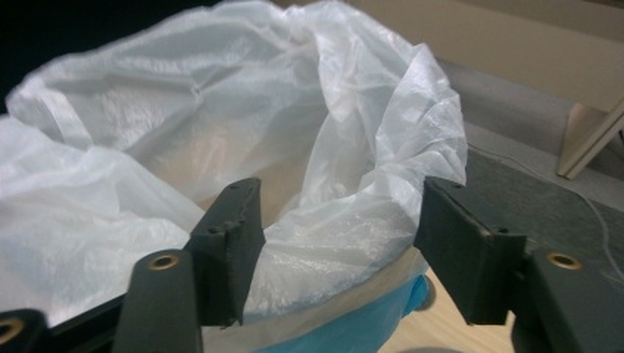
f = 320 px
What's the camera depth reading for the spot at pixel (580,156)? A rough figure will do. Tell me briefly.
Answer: Around 129cm.
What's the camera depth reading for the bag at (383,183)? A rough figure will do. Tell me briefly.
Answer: Around 13cm.
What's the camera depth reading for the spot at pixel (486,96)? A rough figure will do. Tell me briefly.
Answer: Around 180cm.
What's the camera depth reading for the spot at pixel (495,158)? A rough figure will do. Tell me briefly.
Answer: Around 145cm.
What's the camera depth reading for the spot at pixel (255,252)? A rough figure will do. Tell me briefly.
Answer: Around 9cm.
